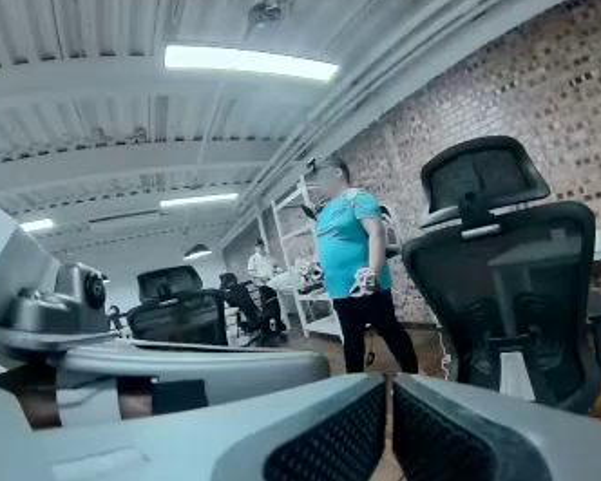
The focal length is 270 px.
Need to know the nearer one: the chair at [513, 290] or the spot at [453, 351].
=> The chair at [513, 290] is in front.
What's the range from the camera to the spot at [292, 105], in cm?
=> 332 centimeters or so.
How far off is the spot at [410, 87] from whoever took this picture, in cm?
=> 224 centimeters or so.
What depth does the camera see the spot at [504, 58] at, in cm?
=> The spot at [504, 58] sits about 141 centimeters away.
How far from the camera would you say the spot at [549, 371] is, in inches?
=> Around 19 inches.
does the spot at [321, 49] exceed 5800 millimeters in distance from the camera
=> No.
